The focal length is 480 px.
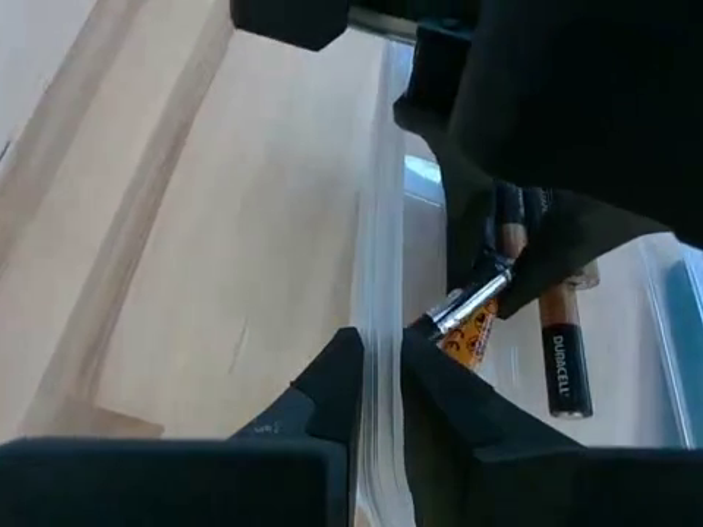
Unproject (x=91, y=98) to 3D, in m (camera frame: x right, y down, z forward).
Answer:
(-0.103, -0.066, 0.184)

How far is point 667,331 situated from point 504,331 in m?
0.081

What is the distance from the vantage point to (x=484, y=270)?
0.155 metres

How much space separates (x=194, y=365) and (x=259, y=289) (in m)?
0.036

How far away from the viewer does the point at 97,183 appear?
0.575 feet

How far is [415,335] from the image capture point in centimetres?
10.0

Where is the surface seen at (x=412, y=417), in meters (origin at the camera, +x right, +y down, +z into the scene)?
(0.011, 0.028, 0.086)

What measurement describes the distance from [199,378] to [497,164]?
0.134m

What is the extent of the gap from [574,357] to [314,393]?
0.404 feet

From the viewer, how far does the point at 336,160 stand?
20.2 cm

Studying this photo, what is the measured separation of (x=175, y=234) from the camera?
6.97 inches

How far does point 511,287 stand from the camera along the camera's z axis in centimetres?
15.7

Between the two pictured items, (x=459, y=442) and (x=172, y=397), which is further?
(x=172, y=397)

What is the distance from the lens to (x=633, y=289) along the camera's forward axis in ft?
0.716

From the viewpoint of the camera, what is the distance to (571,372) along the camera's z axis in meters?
0.163

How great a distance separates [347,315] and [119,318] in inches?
3.27

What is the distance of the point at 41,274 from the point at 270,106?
111mm

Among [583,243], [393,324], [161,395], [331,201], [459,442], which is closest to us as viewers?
[459,442]

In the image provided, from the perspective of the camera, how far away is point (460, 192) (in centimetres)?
14.3

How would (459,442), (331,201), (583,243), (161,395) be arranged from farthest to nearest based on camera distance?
1. (331,201)
2. (161,395)
3. (583,243)
4. (459,442)

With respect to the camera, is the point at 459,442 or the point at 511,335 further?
the point at 511,335

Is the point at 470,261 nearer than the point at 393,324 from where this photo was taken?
No

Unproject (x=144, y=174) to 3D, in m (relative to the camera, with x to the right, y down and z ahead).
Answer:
(-0.080, -0.034, 0.181)
